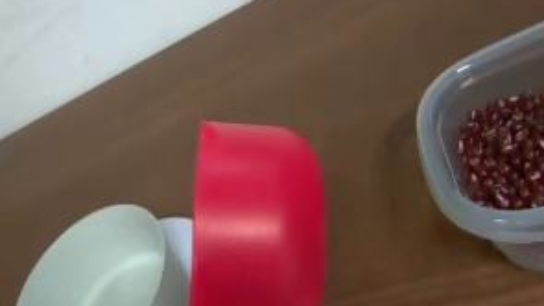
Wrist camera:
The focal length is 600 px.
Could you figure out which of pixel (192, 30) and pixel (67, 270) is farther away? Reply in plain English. Pixel (192, 30) lies farther out.
